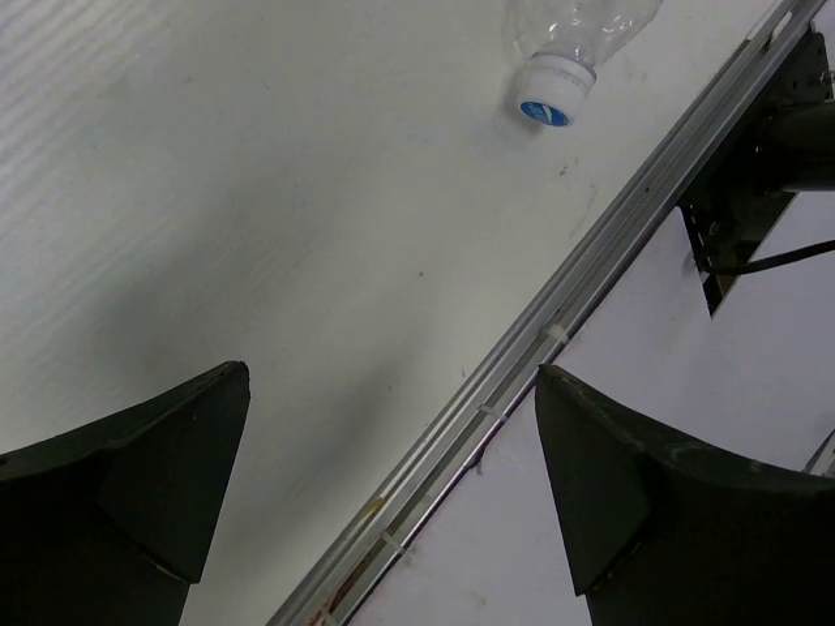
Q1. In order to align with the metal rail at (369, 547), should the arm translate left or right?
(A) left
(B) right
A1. (A)

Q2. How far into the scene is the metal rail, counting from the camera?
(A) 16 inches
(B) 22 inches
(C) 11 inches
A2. (C)

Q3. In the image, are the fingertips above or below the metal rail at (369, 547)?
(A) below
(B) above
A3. (B)

